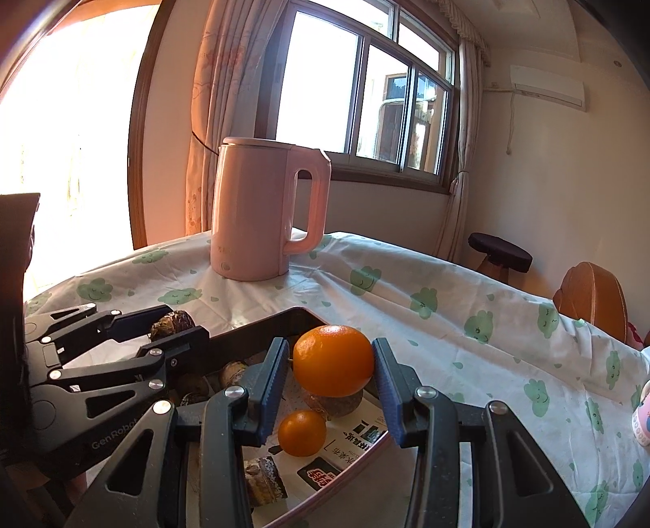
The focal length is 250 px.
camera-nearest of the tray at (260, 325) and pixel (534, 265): the tray at (260, 325)
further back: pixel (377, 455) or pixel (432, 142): pixel (432, 142)
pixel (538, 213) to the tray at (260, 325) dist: 244.7cm
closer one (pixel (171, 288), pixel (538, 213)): pixel (171, 288)
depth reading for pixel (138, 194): 73.0cm
